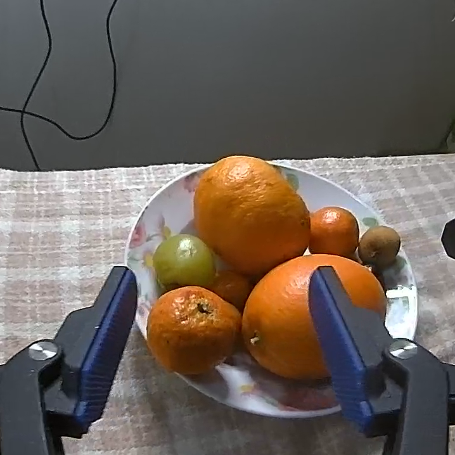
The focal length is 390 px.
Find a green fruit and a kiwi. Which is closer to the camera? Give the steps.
Green fruit: pixel (183, 260), depth ≈ 19.4 cm
Kiwi: pixel (380, 243), depth ≈ 22.8 cm
Compare the depths: 19.4 < 22.8
Closer: green fruit
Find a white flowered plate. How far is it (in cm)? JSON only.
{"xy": [236, 383], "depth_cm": 16.8}
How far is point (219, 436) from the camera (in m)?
0.168
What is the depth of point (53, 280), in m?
0.217
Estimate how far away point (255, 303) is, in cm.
17.6
